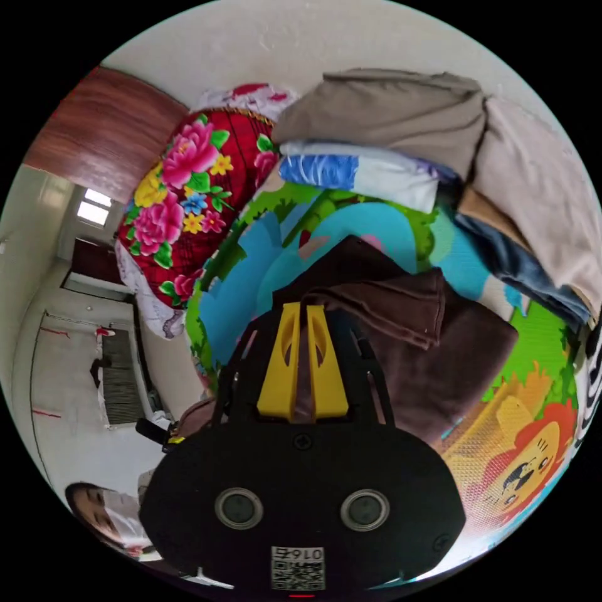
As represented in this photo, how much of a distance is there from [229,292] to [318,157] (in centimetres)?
51.7

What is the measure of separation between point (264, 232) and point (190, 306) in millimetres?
472

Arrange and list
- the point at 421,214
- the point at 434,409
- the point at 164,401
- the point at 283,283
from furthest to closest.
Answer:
1. the point at 164,401
2. the point at 283,283
3. the point at 421,214
4. the point at 434,409

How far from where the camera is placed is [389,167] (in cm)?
30.4

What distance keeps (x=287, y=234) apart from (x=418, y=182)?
39.1cm

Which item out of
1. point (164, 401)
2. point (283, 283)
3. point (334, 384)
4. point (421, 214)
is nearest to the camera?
point (334, 384)

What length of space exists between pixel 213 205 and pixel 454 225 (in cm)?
79.3

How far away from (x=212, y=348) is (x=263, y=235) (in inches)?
17.62

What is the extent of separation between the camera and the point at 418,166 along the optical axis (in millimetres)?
262

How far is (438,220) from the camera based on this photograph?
1.037 ft

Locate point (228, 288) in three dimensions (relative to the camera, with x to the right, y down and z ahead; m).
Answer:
(-0.271, -0.070, 0.602)

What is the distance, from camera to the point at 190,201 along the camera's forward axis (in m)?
0.565

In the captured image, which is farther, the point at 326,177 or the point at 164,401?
the point at 164,401

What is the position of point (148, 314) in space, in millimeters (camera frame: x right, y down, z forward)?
(-733, 33, 644)

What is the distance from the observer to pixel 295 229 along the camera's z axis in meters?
0.511

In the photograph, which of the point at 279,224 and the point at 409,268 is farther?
the point at 279,224

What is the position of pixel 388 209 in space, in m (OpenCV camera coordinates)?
(0.214, -0.248, 0.381)

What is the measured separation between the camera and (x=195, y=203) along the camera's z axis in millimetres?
568

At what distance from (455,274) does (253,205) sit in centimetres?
72.1

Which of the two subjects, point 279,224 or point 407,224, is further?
point 279,224

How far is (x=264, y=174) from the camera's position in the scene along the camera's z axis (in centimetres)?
59.9

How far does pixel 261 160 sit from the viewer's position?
554 millimetres

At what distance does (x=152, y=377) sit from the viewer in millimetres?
2553
